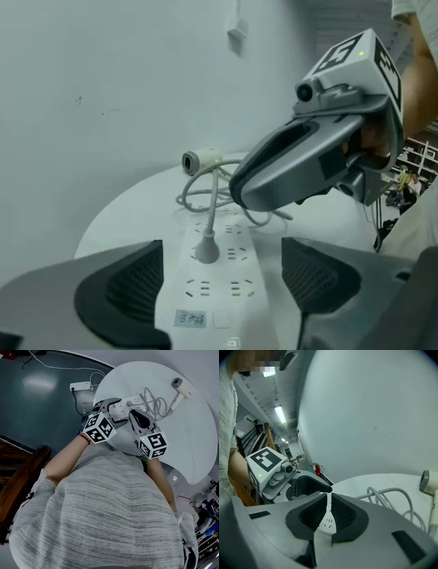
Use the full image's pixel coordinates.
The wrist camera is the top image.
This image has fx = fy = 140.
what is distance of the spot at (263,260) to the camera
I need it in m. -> 0.173 m
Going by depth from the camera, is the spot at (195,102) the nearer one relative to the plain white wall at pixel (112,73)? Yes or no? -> no
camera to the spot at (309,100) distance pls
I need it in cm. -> 12.6 cm
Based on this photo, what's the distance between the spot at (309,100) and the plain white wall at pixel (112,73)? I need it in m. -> 0.427 m
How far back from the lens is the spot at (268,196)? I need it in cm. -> 9.9 cm
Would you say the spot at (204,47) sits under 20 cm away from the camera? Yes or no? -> no
